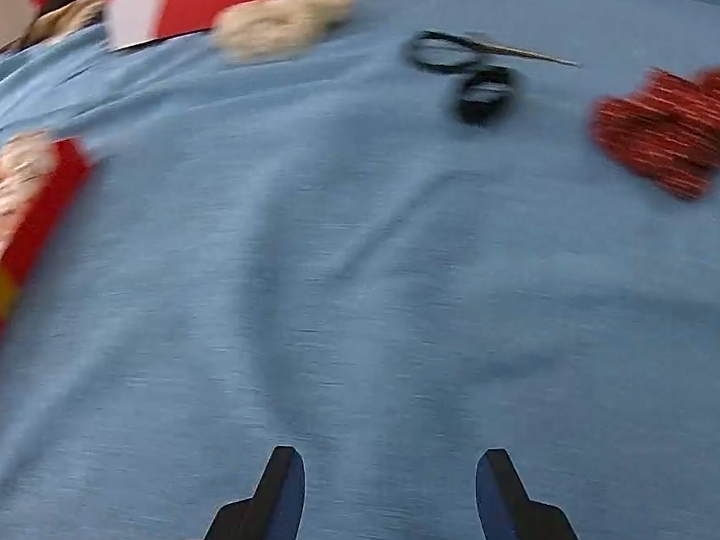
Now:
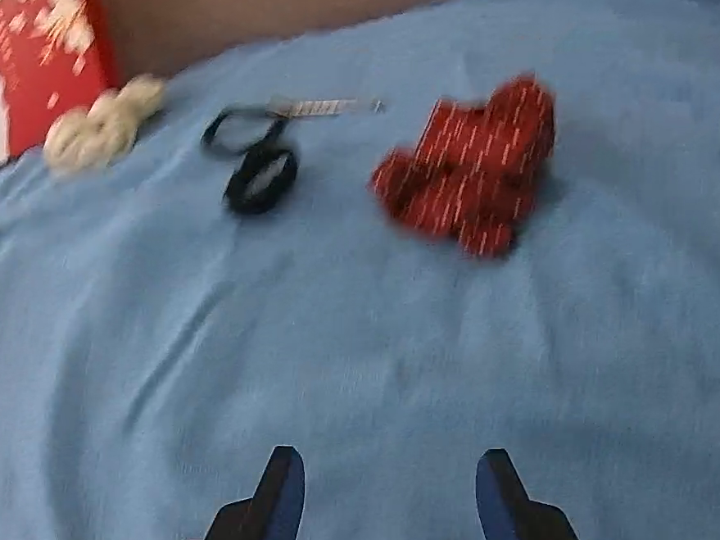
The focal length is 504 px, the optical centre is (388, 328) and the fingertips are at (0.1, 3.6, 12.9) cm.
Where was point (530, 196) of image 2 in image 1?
out of view
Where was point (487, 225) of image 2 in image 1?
[688, 173]
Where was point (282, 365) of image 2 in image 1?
[509, 248]
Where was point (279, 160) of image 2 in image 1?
[497, 81]
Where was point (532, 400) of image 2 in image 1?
out of view
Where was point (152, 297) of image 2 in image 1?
[362, 174]
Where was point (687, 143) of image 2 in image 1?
out of view
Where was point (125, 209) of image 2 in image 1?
[322, 94]
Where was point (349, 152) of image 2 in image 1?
[553, 92]
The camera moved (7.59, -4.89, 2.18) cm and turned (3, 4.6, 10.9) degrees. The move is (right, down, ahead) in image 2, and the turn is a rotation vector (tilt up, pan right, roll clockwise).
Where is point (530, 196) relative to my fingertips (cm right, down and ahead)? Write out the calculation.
Same point in image 1: out of view, so can't triangulate
Depth by eye ≈ 19.9 cm
Right of the camera ≈ 5.9 cm
Down from the camera ≈ -5.5 cm
From the fingertips = (right, down, depth) - fingertips = (5.9, -5.5, 19.9) - (0.1, 3.6, 12.9) = (5.8, -9.1, 7.0) cm
Between the fingers? no
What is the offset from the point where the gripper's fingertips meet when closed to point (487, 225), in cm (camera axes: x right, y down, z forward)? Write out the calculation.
Same point in image 1: (688, 173)
Lens distortion: too large to triangulate
Depth by eye ≈ 20.2 cm
Right of the camera ≈ 4.1 cm
Down from the camera ≈ -4.2 cm
From the fingertips = (right, down, depth) - fingertips = (4.1, -4.2, 20.2) - (0.1, 3.6, 12.9) = (4.0, -7.8, 7.3) cm
Between the fingers? no
